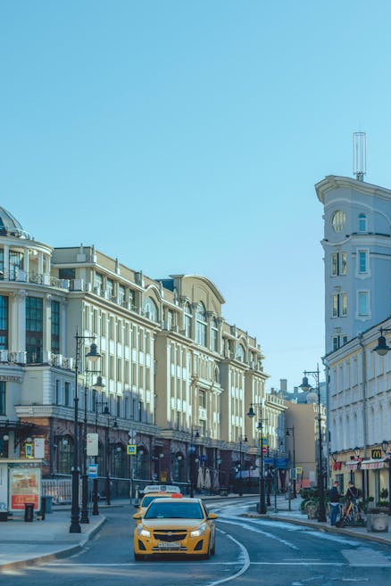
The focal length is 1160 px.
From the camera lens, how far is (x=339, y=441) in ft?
254

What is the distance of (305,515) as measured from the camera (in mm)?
60903

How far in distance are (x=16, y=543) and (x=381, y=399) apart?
35776mm

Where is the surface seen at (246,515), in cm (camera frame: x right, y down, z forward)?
(292, 1265, 6583)

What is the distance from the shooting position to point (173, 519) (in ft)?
86.2

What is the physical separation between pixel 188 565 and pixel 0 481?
24358 millimetres

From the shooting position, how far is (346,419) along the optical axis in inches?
2943

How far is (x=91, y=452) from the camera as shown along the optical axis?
6742 cm

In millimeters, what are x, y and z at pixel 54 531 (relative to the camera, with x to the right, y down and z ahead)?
(-4866, 8198, 39769)

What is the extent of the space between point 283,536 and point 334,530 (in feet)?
13.8

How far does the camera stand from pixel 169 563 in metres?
25.7

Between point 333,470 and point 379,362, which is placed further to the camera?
point 333,470

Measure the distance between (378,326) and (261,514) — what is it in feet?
40.0

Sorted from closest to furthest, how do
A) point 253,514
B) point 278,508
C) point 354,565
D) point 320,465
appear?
point 354,565 → point 320,465 → point 253,514 → point 278,508

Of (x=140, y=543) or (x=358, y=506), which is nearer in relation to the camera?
(x=140, y=543)

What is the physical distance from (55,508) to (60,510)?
2.65 metres

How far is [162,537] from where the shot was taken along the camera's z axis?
85.1 feet

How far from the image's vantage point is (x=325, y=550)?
30802 mm

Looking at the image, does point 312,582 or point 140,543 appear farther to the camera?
point 140,543

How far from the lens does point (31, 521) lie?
1885 inches

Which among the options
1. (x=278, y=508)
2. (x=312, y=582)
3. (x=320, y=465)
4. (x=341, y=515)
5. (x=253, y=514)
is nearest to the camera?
(x=312, y=582)

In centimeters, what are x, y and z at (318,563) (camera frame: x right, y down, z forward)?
(275, 605, 2587)

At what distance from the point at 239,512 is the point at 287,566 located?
48.4 m
